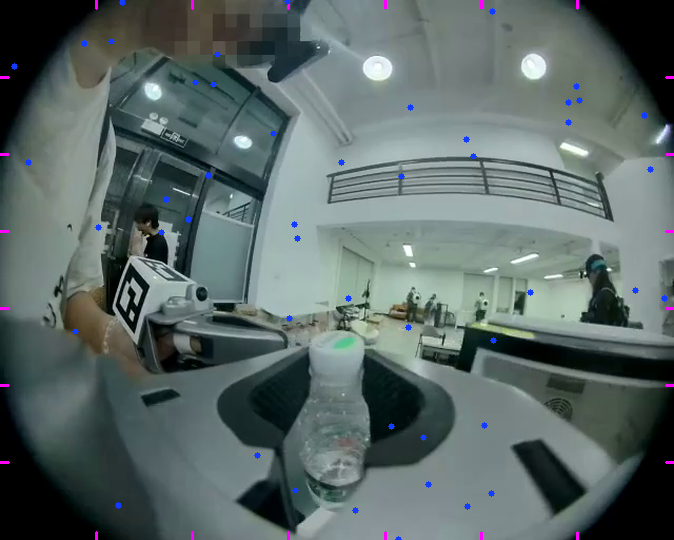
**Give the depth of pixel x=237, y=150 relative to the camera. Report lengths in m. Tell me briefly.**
Its depth is about 1.93 meters.

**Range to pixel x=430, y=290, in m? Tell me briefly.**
Pixel x=430, y=290 sits about 6.44 meters away.

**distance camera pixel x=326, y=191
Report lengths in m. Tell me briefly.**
The depth is 3.59 meters.

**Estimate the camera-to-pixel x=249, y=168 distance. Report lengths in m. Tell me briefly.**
It's 2.19 meters away.

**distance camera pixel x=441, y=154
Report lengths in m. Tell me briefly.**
Approximately 2.38 meters.

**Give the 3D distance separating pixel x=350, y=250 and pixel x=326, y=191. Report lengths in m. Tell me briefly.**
Somewhere around 2.16 meters.

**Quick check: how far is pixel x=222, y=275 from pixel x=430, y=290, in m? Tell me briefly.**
Just about 7.32 meters.

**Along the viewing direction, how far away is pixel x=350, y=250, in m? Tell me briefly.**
Depth: 5.22 meters.

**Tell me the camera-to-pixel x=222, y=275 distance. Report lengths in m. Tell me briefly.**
It's roughly 2.08 meters from the lens.

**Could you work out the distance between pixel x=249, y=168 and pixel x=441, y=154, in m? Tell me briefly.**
Roughly 3.59 meters in a straight line.

